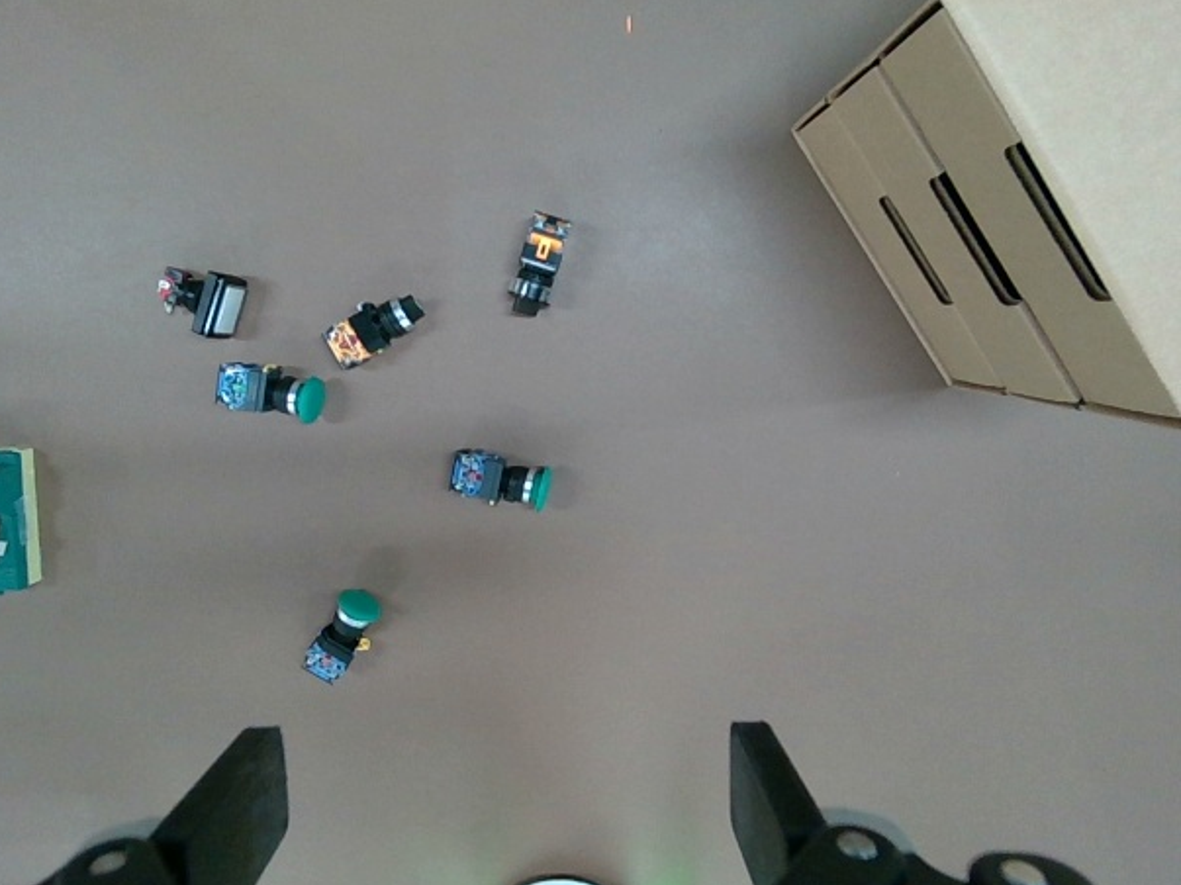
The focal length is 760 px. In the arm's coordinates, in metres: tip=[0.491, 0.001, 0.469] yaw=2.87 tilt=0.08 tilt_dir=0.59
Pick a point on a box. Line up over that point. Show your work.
Box: pixel (1025, 183)
Where the gripper would land: (569, 433)
Gap right in the image ≈ 0.230 m
Gap up in the image ≈ 0.153 m
Image right, in the arm's axes = (cos(yaw), sin(yaw)) = (cos(2.87), sin(2.87)) = (-0.963, 0.268)
Image up, in the arm's axes = (-sin(yaw), cos(yaw)) = (-0.268, -0.963)
Move = gap right × image right + gap up × image up = 0.230 × (-0.963, 0.268) + 0.153 × (-0.268, -0.963) = (-0.262, -0.086) m
Goal = tip + move = (0.491, 0.001) + (-0.262, -0.086) = (0.229, -0.085) m
Length of the move = √((-0.262)² + (-0.086)²) = 0.276 m
Lined up already (within 0.02 m)? 0.276 ≥ 0.02, so no
